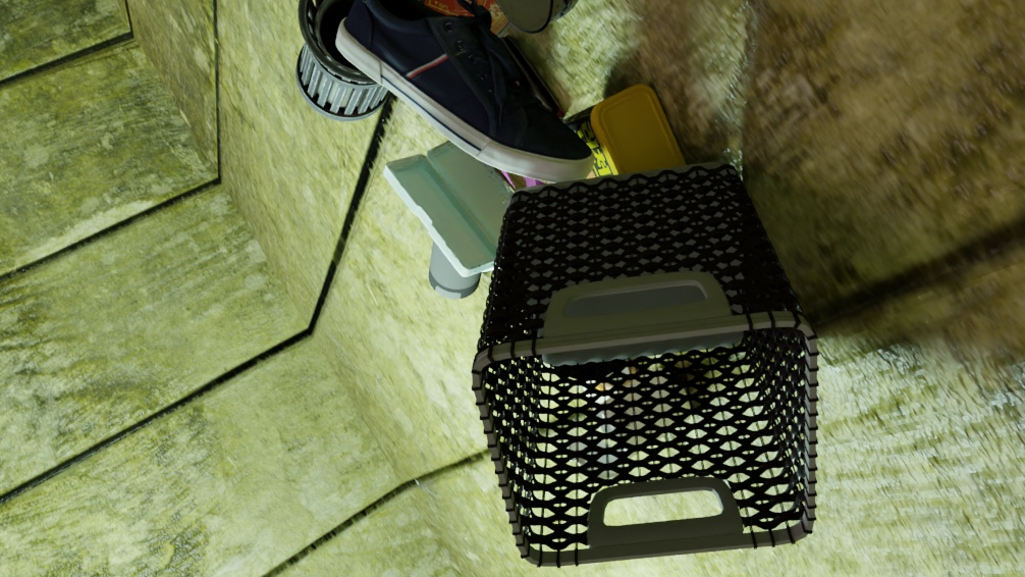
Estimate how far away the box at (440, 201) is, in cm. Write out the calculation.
Edges: (405, 157), (491, 270)
True size ~ 18.8 cm
Size in the image = sqrt((491 - 405)**2 + (270 - 157)**2) = 142 px
Focal length ~ 930 px
Depth = focal length * true size / size in the image = 930 * 18.8 / 142 = 123.1 cm
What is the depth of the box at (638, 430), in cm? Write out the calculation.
Edges: (552, 422), (704, 422)
True size ~ 18.3 cm
Size in the image = 704 - 552 = 152 px
Depth = focal length * true size / size in the image = 930 * 18.3 / 152 = 112.0 cm
